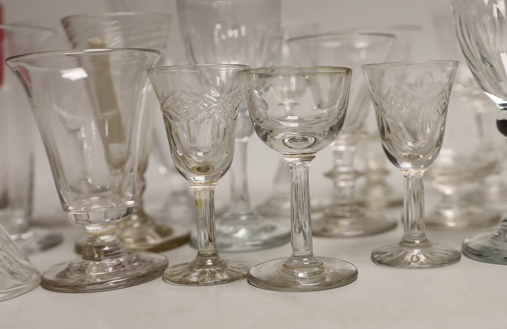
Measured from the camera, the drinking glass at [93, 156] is 46.3 cm away.
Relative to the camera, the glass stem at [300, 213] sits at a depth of 44.5 cm.
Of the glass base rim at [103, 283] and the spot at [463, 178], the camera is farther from the spot at [463, 178].
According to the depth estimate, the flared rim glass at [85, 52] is 44.6 cm from the camera.
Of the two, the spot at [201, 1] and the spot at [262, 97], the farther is the spot at [201, 1].
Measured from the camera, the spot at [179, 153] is 44.8 cm away.
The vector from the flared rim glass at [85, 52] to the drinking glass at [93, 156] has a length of 5.2 cm.
